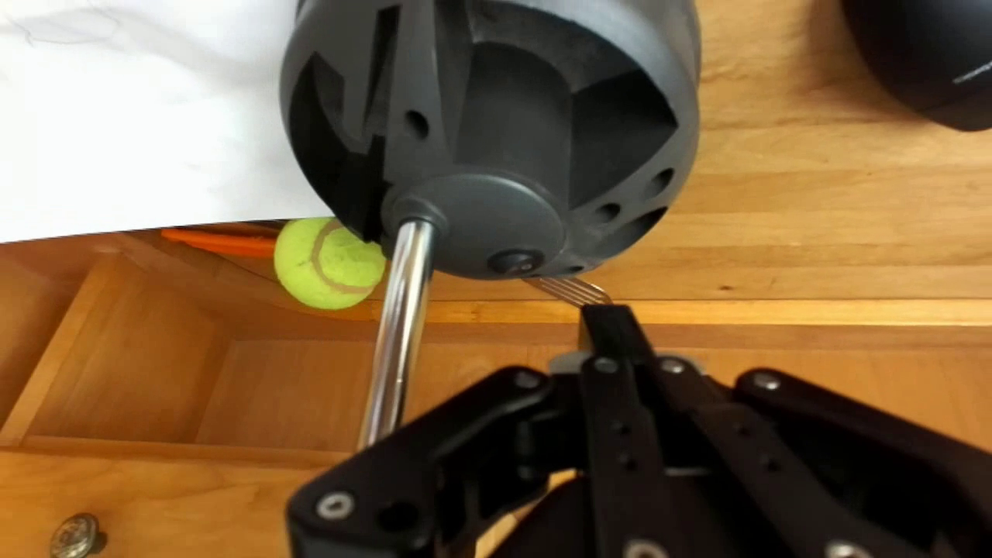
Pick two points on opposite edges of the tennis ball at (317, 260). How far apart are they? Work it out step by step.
Physical span ≈ 5.9 cm
Opposite edges: (279, 236), (370, 293)
Span in pixels = √((370 − 279)² + (293 − 236)²) = 107 px
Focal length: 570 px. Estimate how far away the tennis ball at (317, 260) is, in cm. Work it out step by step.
Depth = focal length × physical span / span in pixels = 570 × 5.9 / 107 = 31.4 cm
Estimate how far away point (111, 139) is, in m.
0.290
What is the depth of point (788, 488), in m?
0.082
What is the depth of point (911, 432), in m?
0.103
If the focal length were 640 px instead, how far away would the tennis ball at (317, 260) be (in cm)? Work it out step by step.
Depth = focal length × physical span / span in pixels = 640 × 5.9 / 107 = 35.3 cm
